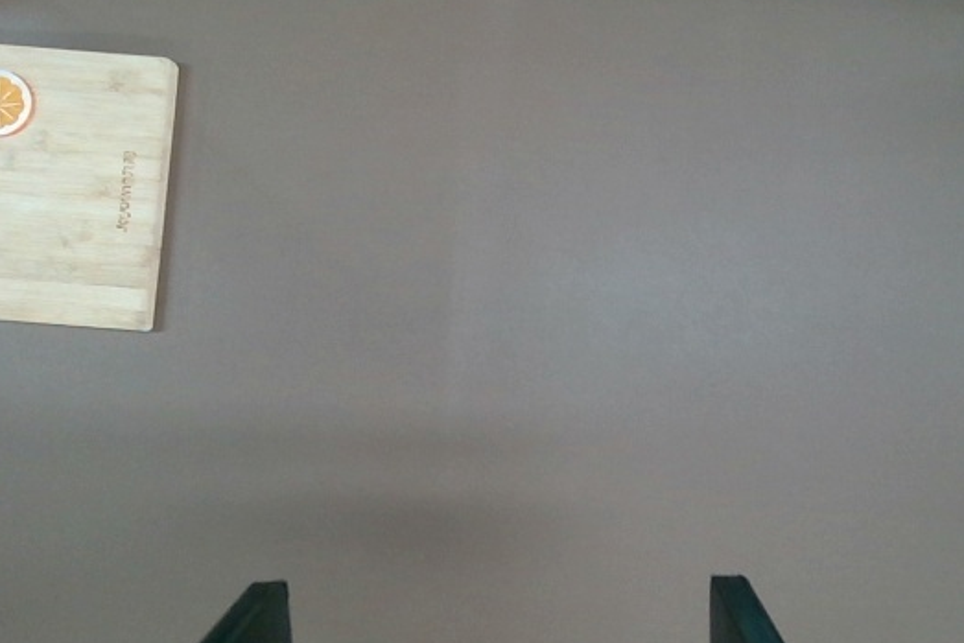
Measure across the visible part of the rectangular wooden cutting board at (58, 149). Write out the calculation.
True span: about 24.0 cm
Endpoints: (44, 321), (67, 49)
Apparent span = sqrt((67 - 44)^2 + (321 - 49)^2) = 273 px
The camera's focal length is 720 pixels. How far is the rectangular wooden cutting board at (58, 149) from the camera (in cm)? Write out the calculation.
Distance = focal length * true span / apparent span = 720 * 24.0 / 273 = 63.3 cm
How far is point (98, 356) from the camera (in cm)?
62.2
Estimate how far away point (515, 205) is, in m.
0.624
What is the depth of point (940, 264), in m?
0.618
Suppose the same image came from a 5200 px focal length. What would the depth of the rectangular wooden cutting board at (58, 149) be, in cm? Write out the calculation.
Distance = focal length * true span / apparent span = 5200 * 24.0 / 273 = 457.1 cm
